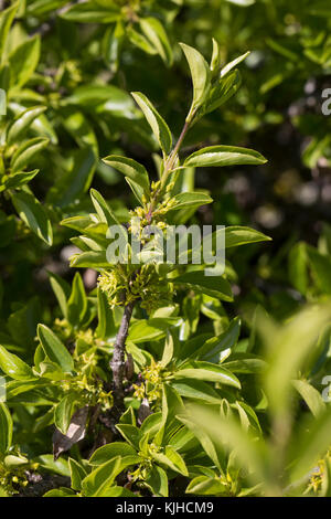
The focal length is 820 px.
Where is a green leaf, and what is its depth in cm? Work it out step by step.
Pixel: (224, 157)
Endpoints: (185, 159), (262, 156)
Apparent span = √((262 − 185)² + (159 − 156)²) = 77 px
Actual span ≈ 3.5 cm
Distance = focal length × actual span / apparent span = 820 × 3.5 / 77 = 37.3 cm
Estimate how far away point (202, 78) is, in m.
0.367
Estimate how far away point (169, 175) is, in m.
0.389
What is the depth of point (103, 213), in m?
0.388
